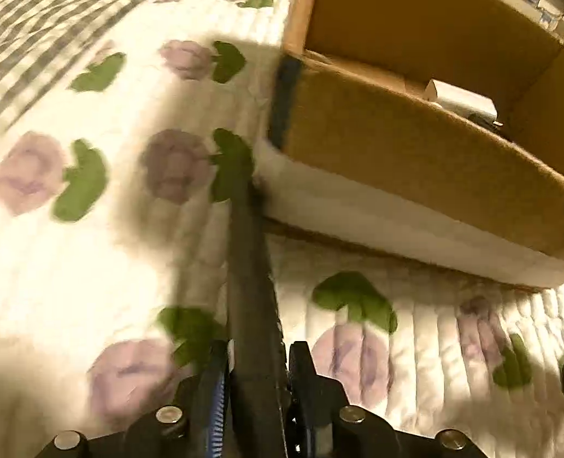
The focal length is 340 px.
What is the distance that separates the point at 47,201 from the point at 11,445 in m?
0.103

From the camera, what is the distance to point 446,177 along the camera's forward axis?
10.8cm

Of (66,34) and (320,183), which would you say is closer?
(320,183)

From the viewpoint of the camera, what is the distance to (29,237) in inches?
4.36

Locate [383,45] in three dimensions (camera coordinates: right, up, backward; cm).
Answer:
(8.6, 15.4, -24.2)

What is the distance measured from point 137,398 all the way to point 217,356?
4.0 cm

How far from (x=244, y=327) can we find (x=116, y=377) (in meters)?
0.057

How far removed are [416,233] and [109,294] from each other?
0.453ft

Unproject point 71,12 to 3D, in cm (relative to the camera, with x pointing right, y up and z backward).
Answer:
(-18.6, 20.9, -21.7)

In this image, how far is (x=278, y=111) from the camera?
105mm

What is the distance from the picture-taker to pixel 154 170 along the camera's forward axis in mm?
168

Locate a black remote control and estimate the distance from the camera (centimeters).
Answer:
(253,328), 10.4 centimeters

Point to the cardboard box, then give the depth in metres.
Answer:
[450,165], 0.104 metres

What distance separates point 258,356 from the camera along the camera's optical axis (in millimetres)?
96

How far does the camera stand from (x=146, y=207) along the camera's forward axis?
0.515ft

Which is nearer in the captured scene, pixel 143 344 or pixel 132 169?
pixel 143 344

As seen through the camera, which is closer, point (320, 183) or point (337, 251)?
point (320, 183)

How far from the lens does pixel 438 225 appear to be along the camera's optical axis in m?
0.133

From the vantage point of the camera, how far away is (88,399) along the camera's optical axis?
0.321 feet
